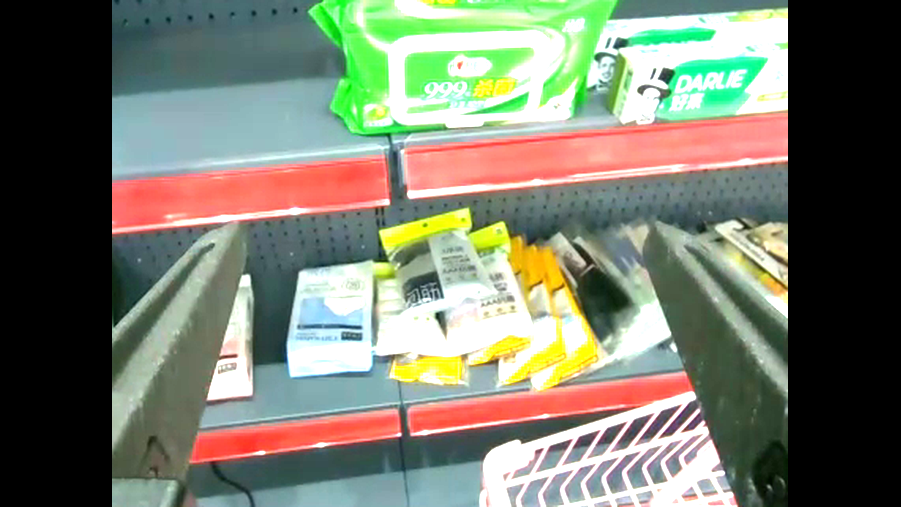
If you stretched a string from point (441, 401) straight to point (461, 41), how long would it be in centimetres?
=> 49.2 cm.
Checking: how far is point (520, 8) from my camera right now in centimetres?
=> 35.6 cm.
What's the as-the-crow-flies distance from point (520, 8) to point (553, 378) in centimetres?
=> 49.8 cm.
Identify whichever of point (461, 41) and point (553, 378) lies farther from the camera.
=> Point (553, 378).
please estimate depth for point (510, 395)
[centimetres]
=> 71.5 cm.
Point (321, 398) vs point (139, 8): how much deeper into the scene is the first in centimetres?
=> 13.8 cm.
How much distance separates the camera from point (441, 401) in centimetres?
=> 70.4 cm.
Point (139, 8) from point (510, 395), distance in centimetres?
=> 66.8 cm.
